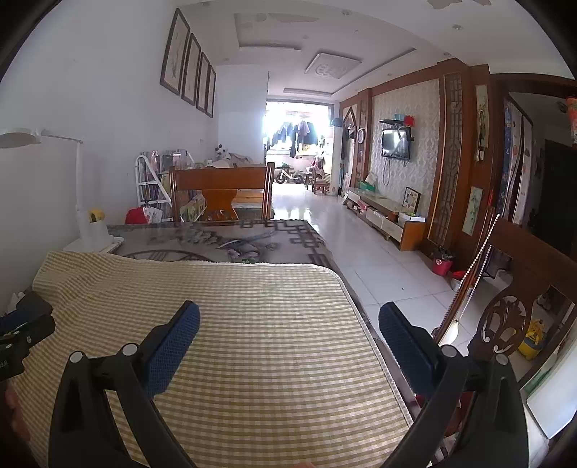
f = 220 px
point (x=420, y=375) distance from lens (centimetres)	6
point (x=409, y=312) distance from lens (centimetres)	142
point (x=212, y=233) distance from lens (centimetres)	68
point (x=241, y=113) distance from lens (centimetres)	311
